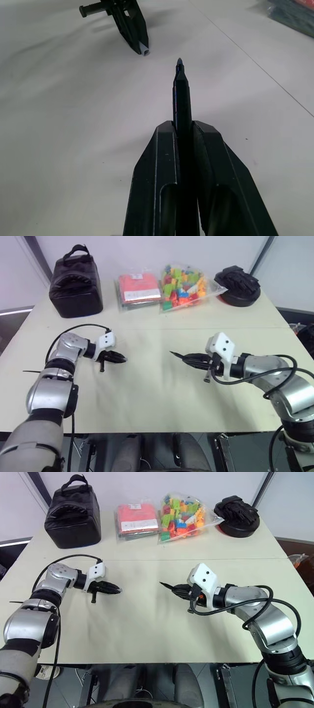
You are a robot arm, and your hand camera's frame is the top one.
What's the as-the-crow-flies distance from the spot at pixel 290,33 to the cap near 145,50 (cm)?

27.5 centimetres.

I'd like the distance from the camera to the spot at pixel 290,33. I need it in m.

0.352 metres.

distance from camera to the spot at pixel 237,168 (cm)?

6.2 centimetres.

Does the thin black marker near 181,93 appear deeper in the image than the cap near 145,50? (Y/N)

N.

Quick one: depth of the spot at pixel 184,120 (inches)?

3.6 inches.

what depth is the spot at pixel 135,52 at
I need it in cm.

30.2 centimetres.

